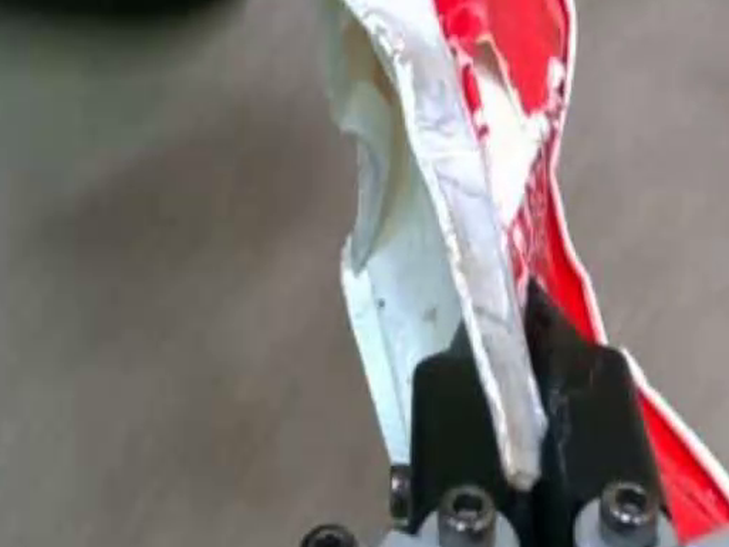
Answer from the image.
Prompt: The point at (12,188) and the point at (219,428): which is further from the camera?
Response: The point at (12,188).

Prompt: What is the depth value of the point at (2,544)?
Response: 0.273m.

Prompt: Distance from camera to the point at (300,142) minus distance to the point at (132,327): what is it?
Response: 0.084m.

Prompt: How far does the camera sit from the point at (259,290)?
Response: 0.349m.

